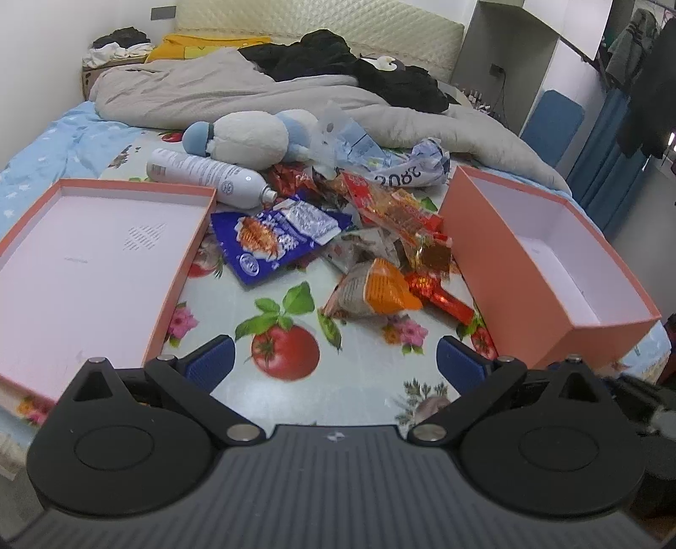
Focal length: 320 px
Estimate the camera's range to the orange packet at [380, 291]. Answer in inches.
13 in

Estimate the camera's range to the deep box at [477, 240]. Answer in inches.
17 in

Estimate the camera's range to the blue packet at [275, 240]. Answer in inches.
15 in

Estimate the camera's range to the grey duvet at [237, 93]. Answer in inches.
26 in

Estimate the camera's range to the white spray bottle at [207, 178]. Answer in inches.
17 in

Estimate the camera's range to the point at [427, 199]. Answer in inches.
24 in

